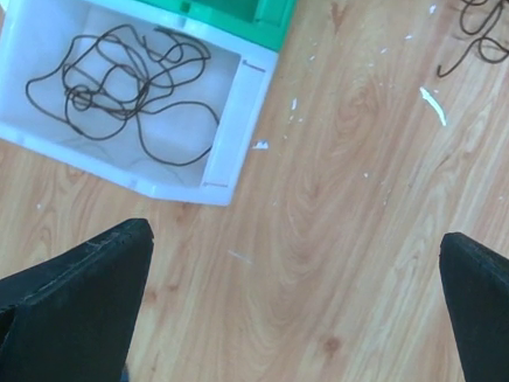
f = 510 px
Operator: Estimate the distance between the camera and the white plastic bin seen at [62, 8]. I need it in meters. Round it. Just the number.
Robot: 0.37
Operator: sideways offset the white plastic bin vs gripper
I need it in meters. Round it.
Robot: left by 0.18
